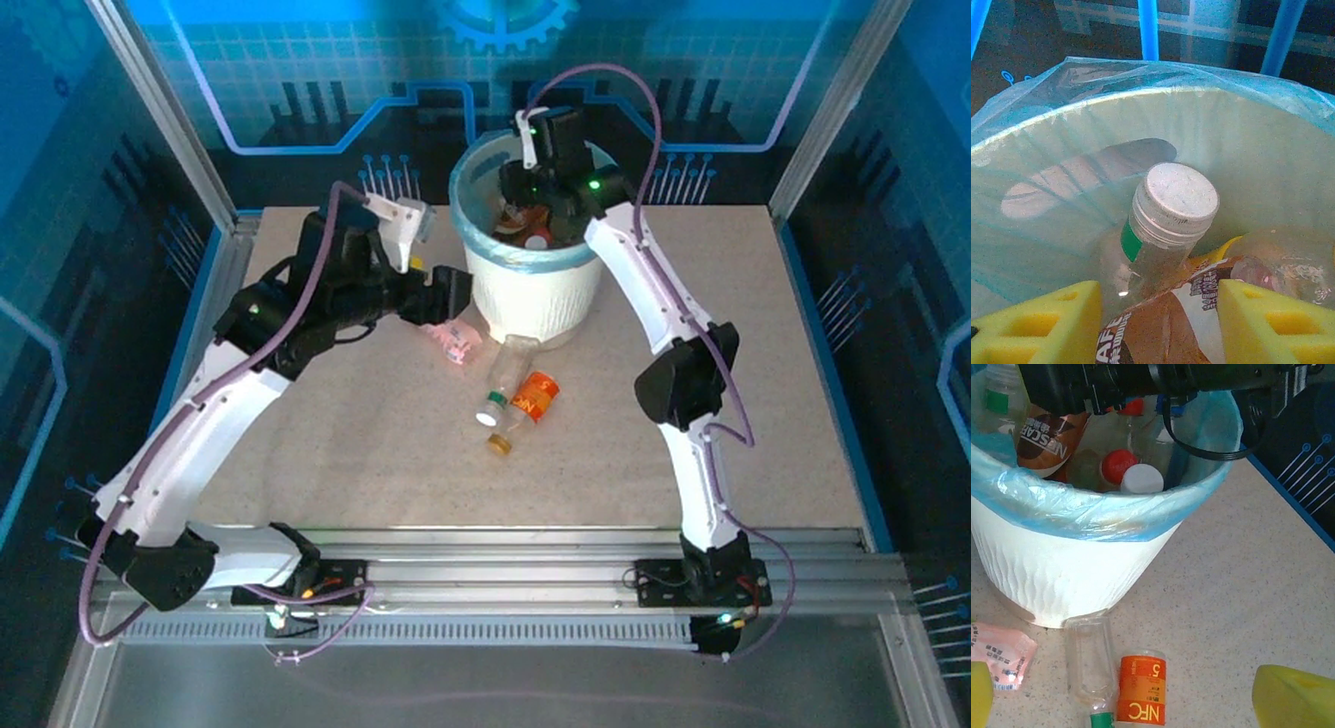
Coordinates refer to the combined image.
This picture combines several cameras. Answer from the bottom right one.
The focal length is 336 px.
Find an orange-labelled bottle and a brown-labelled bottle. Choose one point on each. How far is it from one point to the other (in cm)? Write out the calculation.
Orange-labelled bottle: at (1141, 693), depth ≈ 38.9 cm
Brown-labelled bottle: at (1046, 439), depth ≈ 30.8 cm
Gap in the image plane ≈ 28.2 cm
Depth gap = 38.9 - 30.8 = 8.1 cm
Distance = sqrt(gap in the image plane^2 + depth gap^2) = sqrt(28.2^2 + 8.1^2) = 29.3 cm
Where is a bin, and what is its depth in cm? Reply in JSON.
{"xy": [1065, 568], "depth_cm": 29.9}
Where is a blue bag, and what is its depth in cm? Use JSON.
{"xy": [1056, 495], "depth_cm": 21.1}
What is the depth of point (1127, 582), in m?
0.370
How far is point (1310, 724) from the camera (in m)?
0.067
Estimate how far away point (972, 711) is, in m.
0.083
